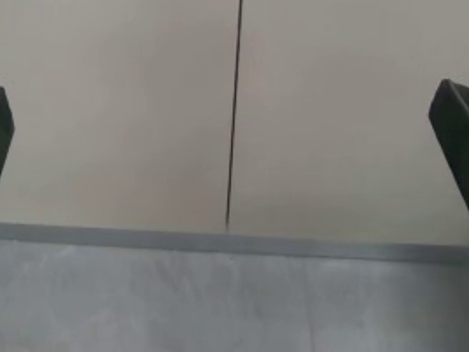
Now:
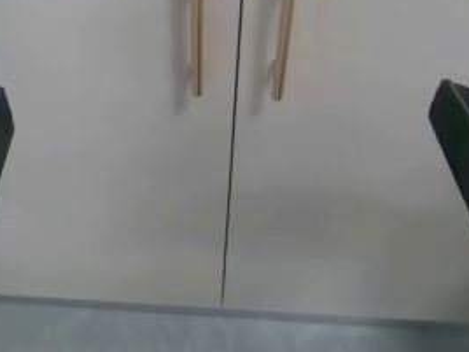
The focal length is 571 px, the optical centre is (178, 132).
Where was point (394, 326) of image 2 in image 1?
[422, 261]
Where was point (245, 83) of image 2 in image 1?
out of view
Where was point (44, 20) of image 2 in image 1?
out of view
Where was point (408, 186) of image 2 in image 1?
[455, 56]
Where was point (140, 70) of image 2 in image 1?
out of view
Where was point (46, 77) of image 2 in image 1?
out of view
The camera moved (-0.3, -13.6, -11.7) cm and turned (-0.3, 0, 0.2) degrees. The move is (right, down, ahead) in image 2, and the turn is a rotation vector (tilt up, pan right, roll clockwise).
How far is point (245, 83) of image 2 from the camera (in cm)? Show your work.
Match in image 1: out of view, so can't triangulate
Estimated depth ≈ 56.1 cm
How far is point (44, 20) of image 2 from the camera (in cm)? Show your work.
Match in image 1: out of view, so can't triangulate
Estimated depth ≈ 52.8 cm
